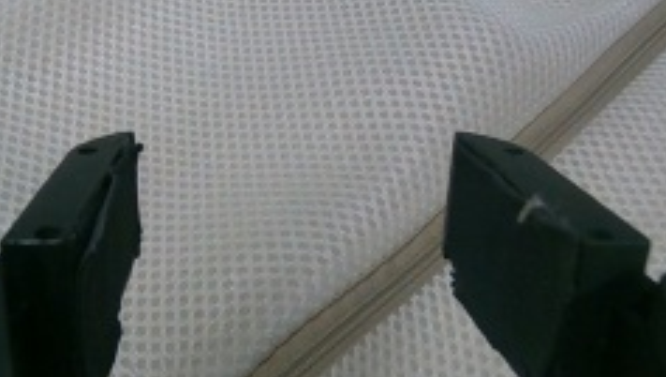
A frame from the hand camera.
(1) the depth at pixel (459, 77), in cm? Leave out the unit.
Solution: 20.5
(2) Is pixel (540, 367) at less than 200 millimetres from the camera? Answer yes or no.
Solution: yes
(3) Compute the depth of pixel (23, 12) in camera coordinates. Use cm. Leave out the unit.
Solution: 19.0
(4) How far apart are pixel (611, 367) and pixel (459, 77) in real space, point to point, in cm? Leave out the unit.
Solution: 13.9
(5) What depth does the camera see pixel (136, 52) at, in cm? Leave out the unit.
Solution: 19.8
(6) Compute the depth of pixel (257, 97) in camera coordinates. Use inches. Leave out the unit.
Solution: 7.7
